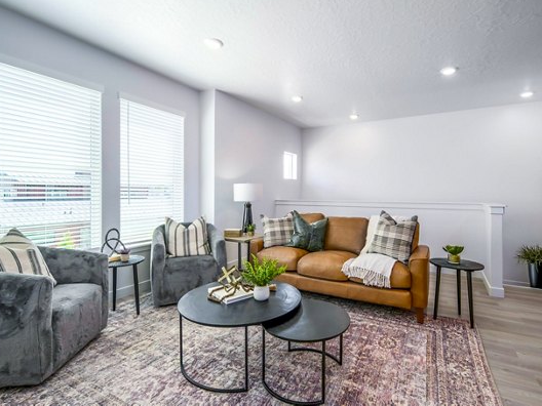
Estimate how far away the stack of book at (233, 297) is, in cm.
199.1
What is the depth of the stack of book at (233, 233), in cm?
385.5
